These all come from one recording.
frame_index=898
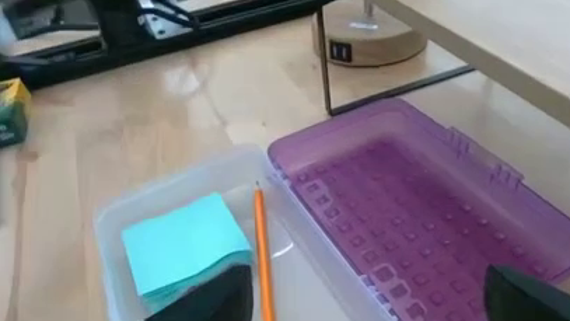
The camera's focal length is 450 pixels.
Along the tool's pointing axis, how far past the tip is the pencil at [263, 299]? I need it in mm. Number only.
151
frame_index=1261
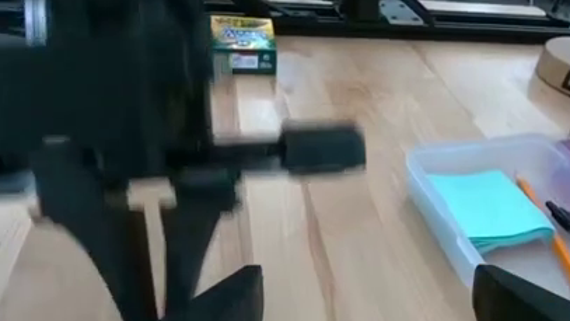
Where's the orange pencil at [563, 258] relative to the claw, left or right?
right
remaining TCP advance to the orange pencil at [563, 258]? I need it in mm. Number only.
179
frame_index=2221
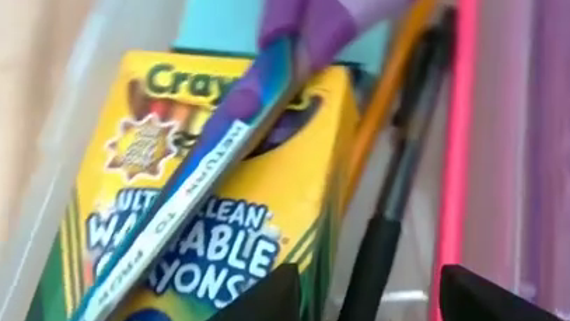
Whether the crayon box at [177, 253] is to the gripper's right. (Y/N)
N
